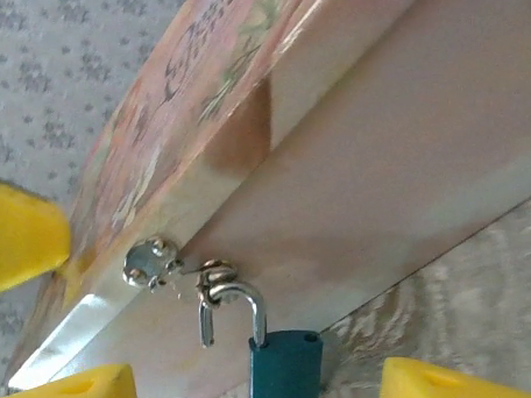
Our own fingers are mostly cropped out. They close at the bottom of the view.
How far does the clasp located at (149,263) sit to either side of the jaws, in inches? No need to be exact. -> left: 1
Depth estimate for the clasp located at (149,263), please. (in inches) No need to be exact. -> 5
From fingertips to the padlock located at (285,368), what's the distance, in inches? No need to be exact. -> 2
